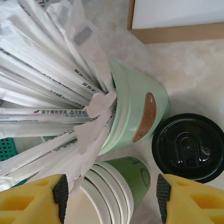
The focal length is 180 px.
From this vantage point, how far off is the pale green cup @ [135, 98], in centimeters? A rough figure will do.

Approximately 17 centimetres.

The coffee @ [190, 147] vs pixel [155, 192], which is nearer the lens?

The nearer one is the coffee @ [190, 147].

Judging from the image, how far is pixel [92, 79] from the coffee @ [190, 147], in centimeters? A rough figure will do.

Roughly 16 centimetres in a straight line.

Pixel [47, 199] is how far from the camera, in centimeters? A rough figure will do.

7 centimetres.

